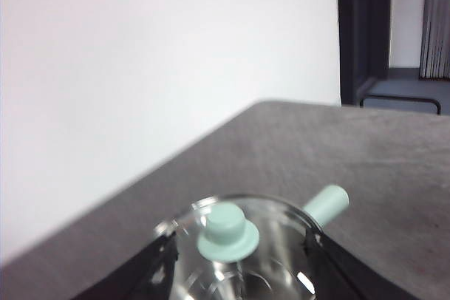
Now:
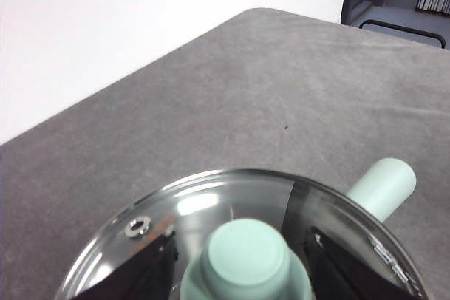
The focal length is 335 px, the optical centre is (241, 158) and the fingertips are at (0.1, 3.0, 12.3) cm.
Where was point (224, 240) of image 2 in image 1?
[215, 210]
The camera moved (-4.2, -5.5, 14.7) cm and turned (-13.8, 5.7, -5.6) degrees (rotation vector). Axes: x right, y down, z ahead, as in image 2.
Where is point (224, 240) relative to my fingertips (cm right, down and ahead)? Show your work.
Same point in image 1: (215, 210)
Lens distortion: small
With the camera's turn undone = (215, 210) rotated by (13.8, -5.7, 5.6) degrees = (180, 125)
Shift in y = 125 - 240 = -115 px
Pixels from centre = 125 - 158 = -33 px
Depth = (focal length * move down - pixels from centre * move ahead) / shift = (335 * (-5.5) - (-33) * 14.7) / (-115) = (-1842.5 - (-485.1)) / (-115) = -1357.4 / (-115) = 11.8 cm
Right of the camera = (x - centre x) * depth / focal length = (224 - 241) * 11.8 / 335 = -0.6 cm
Down from the camera = (y - centre y) * depth / focal length = (240 - 158) * 11.8 / 335 = 2.9 cm
Offset = (right, down, depth) - fingertips = (-0.6, 2.9, 11.8) - (0.1, 3.0, 12.3) = (-0.7, -0.1, -0.5) cm
Between the fingers? yes
